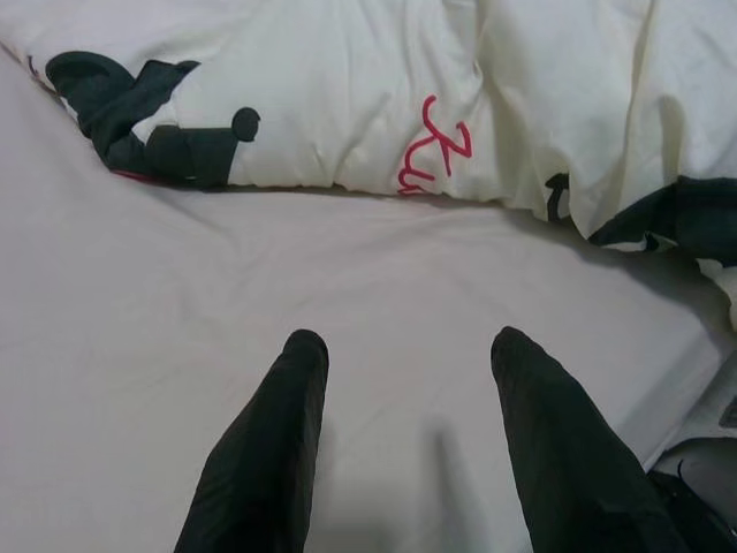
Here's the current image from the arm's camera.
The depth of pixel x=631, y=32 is 21.8 cm.
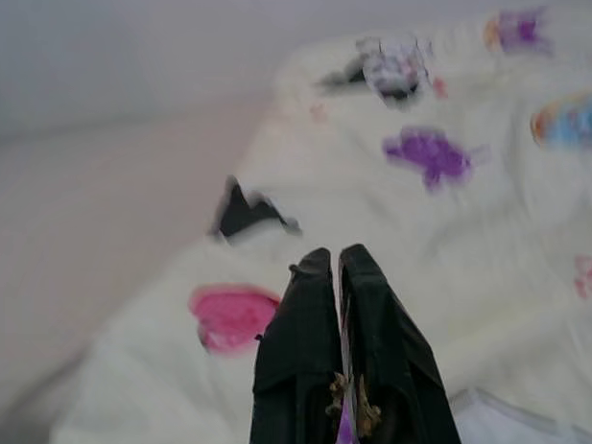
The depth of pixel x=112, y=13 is 89.1 cm.
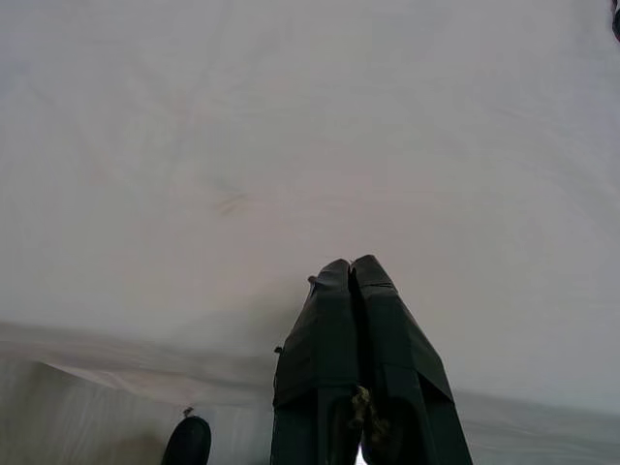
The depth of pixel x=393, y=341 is 6.7 cm.
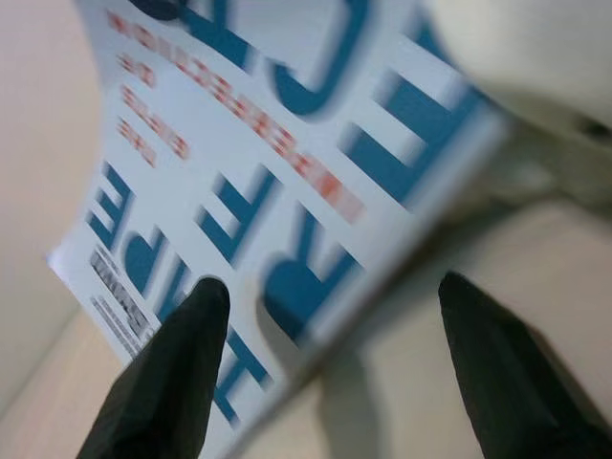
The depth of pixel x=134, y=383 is 6.6 cm.
